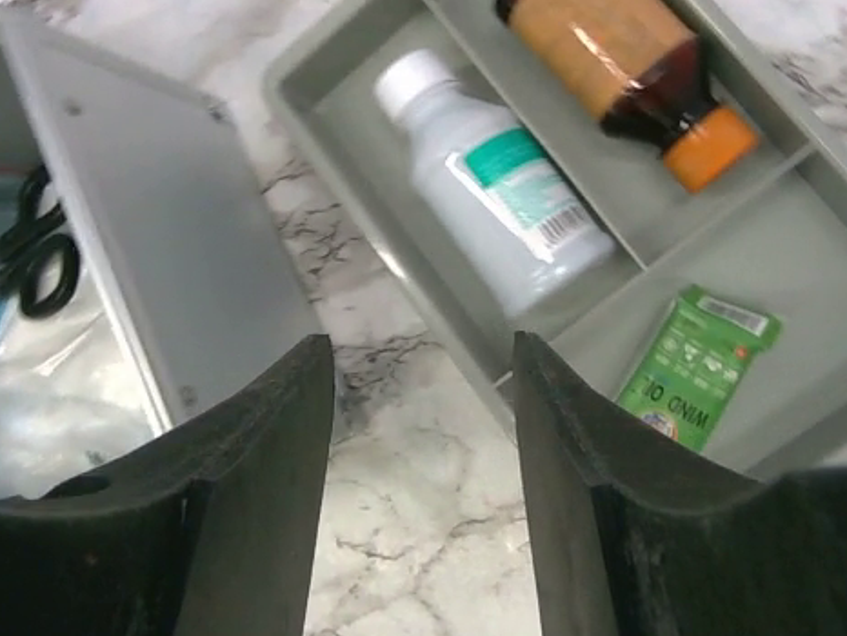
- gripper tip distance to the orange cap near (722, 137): 13.8 cm.
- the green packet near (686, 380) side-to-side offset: Right by 8.7 cm.
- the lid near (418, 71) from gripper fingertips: 13.6 cm.
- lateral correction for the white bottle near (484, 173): Right.
